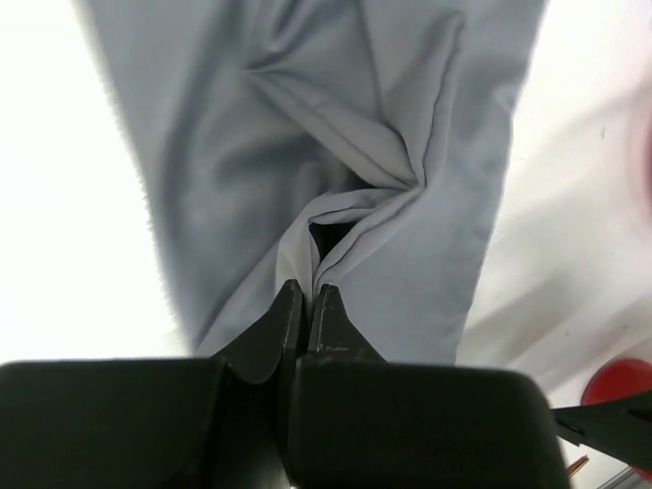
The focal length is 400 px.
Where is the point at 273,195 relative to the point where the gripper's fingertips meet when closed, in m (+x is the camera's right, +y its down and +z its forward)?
(-0.024, -0.047, 0.080)

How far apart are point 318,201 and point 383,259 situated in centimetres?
6.0

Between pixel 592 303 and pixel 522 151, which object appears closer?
pixel 522 151

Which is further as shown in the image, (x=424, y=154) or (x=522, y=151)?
(x=522, y=151)

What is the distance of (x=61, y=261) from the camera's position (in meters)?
0.210

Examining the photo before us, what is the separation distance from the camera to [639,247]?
332 mm

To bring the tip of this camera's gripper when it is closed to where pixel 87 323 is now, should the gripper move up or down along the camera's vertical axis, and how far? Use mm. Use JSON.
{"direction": "down", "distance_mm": 26}

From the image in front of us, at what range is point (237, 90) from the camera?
0.209 m

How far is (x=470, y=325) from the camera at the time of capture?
301mm

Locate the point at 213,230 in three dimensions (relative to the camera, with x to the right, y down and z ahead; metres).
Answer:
(-0.063, -0.010, 0.224)

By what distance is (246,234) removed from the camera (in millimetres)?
230

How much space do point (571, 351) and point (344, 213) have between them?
0.835 feet

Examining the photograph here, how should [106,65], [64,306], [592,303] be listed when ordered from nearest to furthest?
[106,65] < [64,306] < [592,303]

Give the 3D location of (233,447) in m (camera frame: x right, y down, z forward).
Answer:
(-0.012, 0.027, 0.053)

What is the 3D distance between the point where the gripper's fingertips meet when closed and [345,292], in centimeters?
9.9

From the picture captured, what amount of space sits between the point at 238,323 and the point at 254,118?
4.52 inches

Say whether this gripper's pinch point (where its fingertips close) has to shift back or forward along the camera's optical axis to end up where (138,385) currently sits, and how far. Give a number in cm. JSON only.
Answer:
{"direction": "back", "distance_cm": 11.7}

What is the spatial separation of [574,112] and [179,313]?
296mm

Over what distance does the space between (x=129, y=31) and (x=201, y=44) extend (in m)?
0.032

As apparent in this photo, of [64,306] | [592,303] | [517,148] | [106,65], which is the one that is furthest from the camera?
[592,303]

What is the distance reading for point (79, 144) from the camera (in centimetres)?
19.8

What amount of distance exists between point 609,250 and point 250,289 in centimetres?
29.0

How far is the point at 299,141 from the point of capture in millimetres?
225

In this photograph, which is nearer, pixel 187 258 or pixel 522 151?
pixel 187 258

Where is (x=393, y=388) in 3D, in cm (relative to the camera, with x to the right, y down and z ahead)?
(0.5, 1.1, 3.2)

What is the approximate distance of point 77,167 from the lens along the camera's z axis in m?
0.201

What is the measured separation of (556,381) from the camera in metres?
0.342
